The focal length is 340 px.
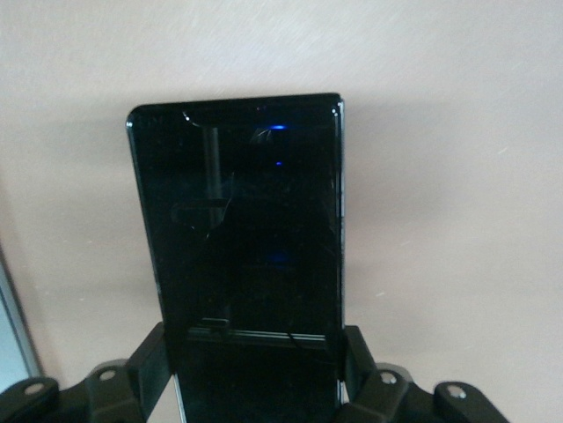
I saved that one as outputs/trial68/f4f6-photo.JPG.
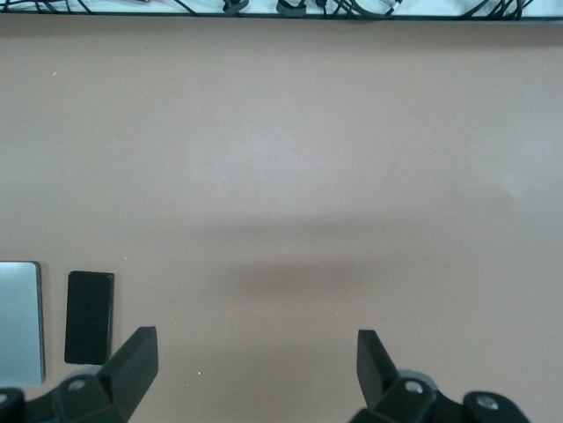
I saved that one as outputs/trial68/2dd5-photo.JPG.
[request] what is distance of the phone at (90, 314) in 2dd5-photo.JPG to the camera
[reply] 563 mm.
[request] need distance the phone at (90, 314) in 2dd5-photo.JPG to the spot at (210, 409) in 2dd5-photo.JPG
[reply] 261 mm.
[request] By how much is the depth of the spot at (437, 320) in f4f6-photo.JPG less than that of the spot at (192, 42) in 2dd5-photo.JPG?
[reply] 325 mm.
